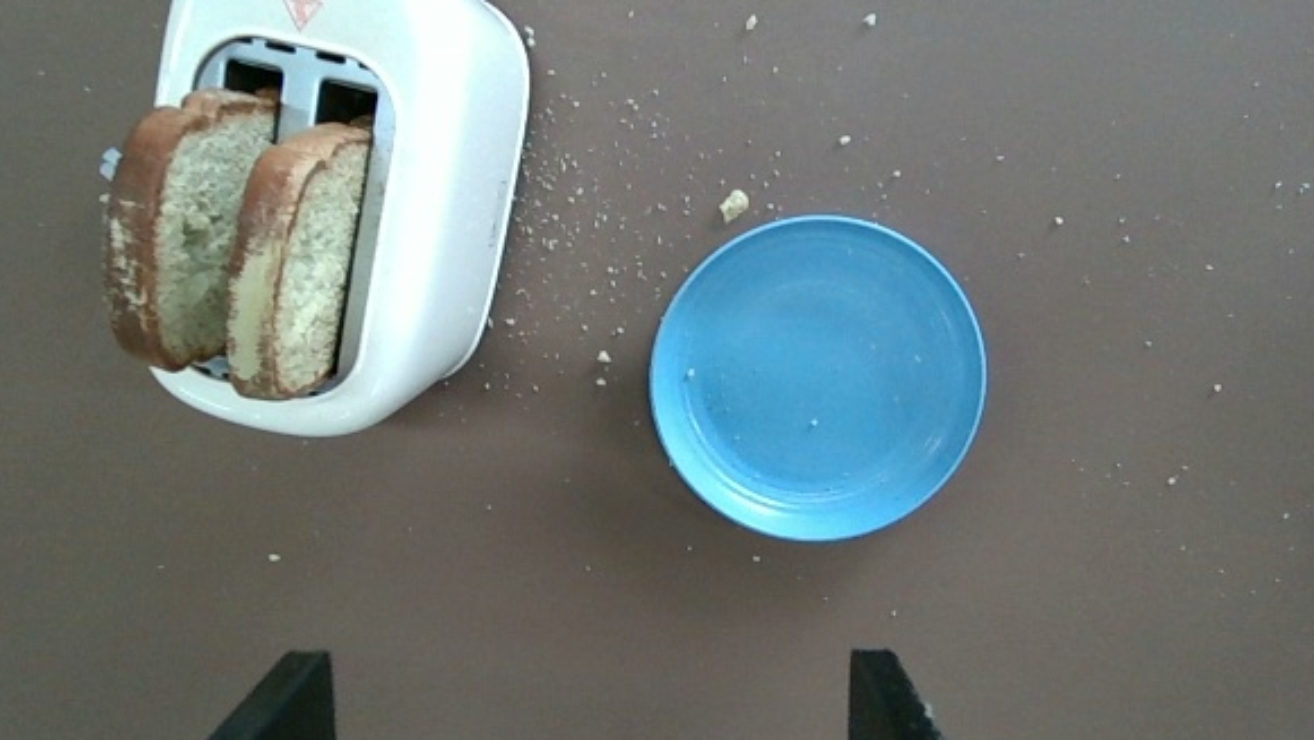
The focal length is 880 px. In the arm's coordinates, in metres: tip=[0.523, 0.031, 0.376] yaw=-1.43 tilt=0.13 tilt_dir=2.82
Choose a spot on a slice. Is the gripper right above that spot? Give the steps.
Slice: at (177, 186)
Going straight down, the gripper lands at: (668, 319)
Offset right in the picture ~ -0.169 m
Offset up in the picture ~ 0.087 m
Picture right, in the arm's axes = (cos(yaw), sin(yaw)) = (cos(-1.43), sin(-1.43)) = (0.140, -0.990)
Picture up, in the arm's axes = (-sin(yaw), cos(yaw)) = (0.990, 0.140)
Move = offset right * picture right + offset up * picture up = -0.169 * (0.140, -0.990) + 0.087 * (0.990, 0.140) = (0.062, 0.179) m
New position = tip + move = (0.523, 0.031) + (0.062, 0.179) = (0.585, 0.210) m
Length of the move = sqrt(0.062**2 + 0.179**2) = 0.189 m
Lined up (within 0.02 m)? 0.189 >= 0.02, so no
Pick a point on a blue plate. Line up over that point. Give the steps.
Blue plate: at (819, 349)
Going straight down, the gripper lands at: (668, 319)
Offset right in the picture ~ 0.091 m
Offset up in the picture ~ -0.023 m
Picture right, in the arm's axes = (cos(yaw), sin(yaw)) = (cos(-1.43), sin(-1.43)) = (0.140, -0.990)
Picture up, in the arm's axes = (-sin(yaw), cos(yaw)) = (0.990, 0.140)
Move = offset right * picture right + offset up * picture up = 0.091 * (0.140, -0.990) + (-0.023) * (0.990, 0.140) = (-0.010, -0.093) m
New position = tip + move = (0.523, 0.031) + (-0.010, -0.093) = (0.513, -0.062) m
Length of the move = sqrt((-0.010)**2 + (-0.093)**2) = 0.094 m
Lined up already (within 0.02 m)? 0.094 >= 0.02, so no
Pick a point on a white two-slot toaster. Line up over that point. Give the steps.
White two-slot toaster: at (329, 16)
Going straight down, the gripper lands at: (668, 319)
Offset right in the picture ~ -0.131 m
Offset up in the picture ~ 0.152 m
Picture right, in the arm's axes = (cos(yaw), sin(yaw)) = (cos(-1.43), sin(-1.43)) = (0.140, -0.990)
Picture up, in the arm's axes = (-sin(yaw), cos(yaw)) = (0.990, 0.140)
Move = offset right * picture right + offset up * picture up = -0.131 * (0.140, -0.990) + 0.152 * (0.990, 0.140) = (0.132, 0.151) m
New position = tip + move = (0.523, 0.031) + (0.132, 0.151) = (0.655, 0.182) m
Length of the move = sqrt(0.132**2 + 0.151**2) = 0.201 m
Lined up already (within 0.02 m)? 0.201 >= 0.02, so no
